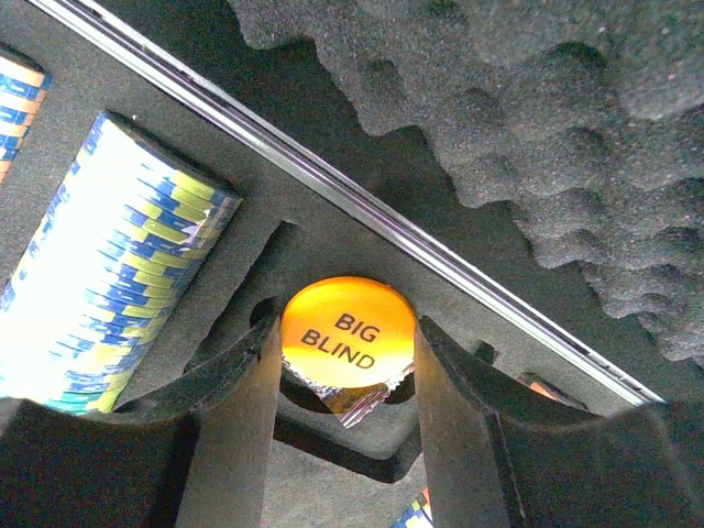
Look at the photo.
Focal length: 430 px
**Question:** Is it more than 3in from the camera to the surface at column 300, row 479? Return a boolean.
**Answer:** True

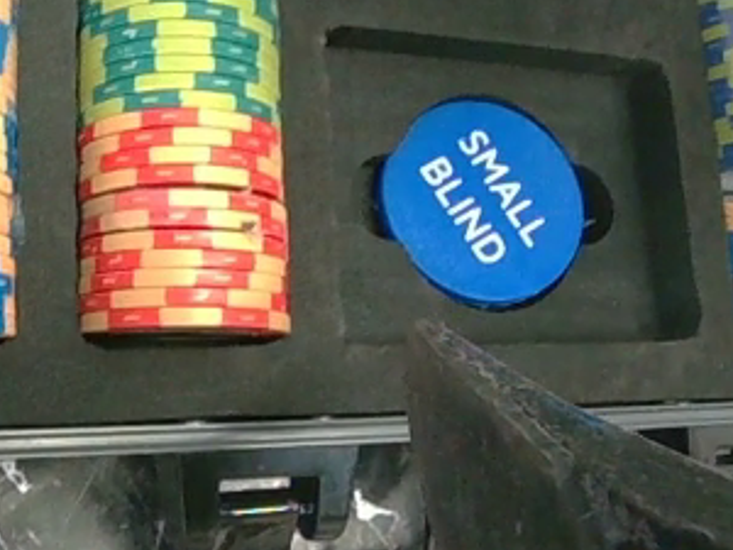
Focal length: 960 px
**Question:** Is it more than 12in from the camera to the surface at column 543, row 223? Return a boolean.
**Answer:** False

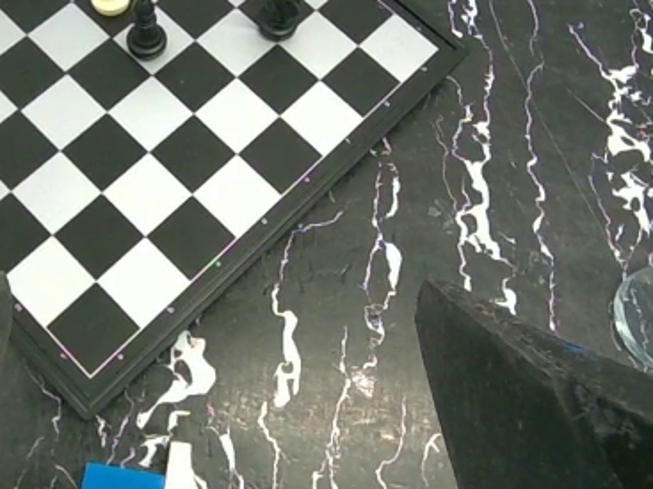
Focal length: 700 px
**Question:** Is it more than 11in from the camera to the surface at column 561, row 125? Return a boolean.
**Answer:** True

